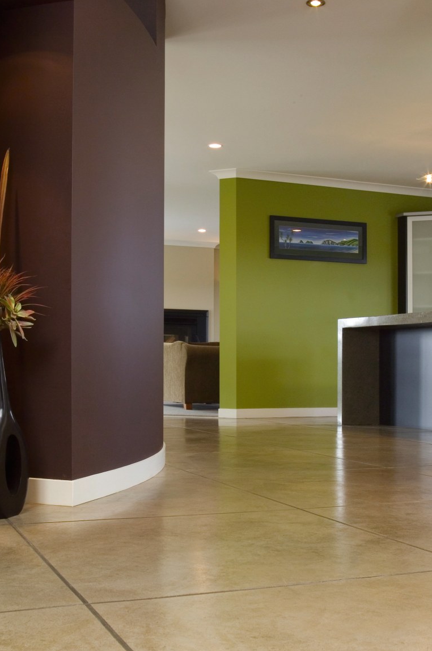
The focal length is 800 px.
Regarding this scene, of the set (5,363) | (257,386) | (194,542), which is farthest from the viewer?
(257,386)

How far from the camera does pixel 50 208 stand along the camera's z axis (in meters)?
2.86

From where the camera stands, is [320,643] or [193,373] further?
[193,373]

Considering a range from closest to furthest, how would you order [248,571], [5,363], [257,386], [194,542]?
[248,571]
[194,542]
[5,363]
[257,386]

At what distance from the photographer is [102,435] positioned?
3.04m

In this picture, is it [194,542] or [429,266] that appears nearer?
[194,542]

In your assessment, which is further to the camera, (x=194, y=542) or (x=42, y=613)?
(x=194, y=542)

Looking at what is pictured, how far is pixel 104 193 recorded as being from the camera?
3108 mm

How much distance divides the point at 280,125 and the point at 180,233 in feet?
18.9

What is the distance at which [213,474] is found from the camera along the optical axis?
3.65 metres

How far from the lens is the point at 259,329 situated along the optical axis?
26.0 feet

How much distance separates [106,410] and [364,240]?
5884 mm

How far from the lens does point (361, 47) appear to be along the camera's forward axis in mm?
4873

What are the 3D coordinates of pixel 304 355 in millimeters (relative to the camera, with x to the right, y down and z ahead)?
(906, 301, 8111)

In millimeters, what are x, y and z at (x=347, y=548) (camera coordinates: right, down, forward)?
(348, 590, 2096)

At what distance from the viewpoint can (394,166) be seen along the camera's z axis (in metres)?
7.82

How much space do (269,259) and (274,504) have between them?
5359mm

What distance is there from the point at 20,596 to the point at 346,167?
679cm

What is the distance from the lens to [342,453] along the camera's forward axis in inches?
178

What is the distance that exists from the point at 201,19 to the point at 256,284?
147 inches

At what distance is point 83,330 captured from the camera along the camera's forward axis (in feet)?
9.56

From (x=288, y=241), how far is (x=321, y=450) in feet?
12.3

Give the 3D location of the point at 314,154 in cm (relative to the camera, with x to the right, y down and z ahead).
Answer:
(91, -158, 739)
